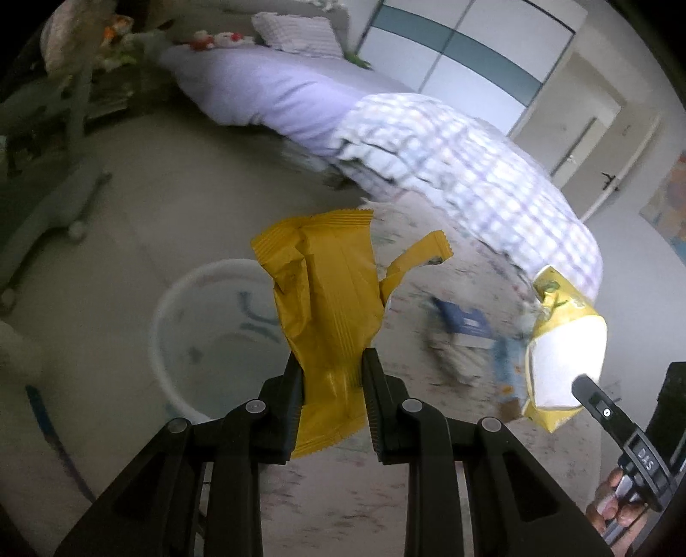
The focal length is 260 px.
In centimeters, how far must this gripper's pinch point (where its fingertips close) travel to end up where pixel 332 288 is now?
3.6

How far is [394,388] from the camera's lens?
92 millimetres

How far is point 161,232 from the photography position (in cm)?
56.9

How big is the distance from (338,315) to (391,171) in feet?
1.462

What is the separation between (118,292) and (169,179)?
0.429 m

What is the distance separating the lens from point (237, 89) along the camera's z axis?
63.5 centimetres

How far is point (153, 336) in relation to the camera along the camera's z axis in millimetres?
190

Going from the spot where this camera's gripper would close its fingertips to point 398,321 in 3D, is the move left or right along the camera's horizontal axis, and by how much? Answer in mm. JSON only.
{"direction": "right", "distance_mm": 71}

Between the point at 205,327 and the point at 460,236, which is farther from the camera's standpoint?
the point at 460,236

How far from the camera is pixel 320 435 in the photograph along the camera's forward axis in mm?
114

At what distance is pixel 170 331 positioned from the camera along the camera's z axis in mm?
224

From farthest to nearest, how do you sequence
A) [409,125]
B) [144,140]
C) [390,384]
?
1. [144,140]
2. [409,125]
3. [390,384]

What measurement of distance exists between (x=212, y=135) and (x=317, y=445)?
1171 mm

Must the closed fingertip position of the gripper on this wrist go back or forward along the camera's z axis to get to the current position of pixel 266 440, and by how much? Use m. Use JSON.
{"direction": "back", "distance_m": 0.065}

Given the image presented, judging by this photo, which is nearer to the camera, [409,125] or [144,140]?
[409,125]

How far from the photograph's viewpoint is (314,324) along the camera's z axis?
0.116 meters

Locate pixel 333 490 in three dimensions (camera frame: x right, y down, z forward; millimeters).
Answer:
(-2, 160, 163)

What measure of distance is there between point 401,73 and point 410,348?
8.578 feet

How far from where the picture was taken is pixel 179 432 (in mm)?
61

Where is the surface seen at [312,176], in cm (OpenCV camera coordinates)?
(-8.5, -41.4, 90.8)

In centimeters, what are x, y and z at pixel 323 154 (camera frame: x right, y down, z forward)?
(-3.2, -35.1, 62.6)

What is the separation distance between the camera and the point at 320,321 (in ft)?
0.383

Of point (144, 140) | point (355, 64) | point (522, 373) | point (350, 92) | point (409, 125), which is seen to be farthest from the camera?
point (355, 64)

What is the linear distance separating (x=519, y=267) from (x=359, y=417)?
1.612ft

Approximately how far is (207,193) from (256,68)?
443mm

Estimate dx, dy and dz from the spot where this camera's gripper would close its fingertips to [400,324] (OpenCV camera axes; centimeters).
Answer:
(7.3, 0.7, 15.7)
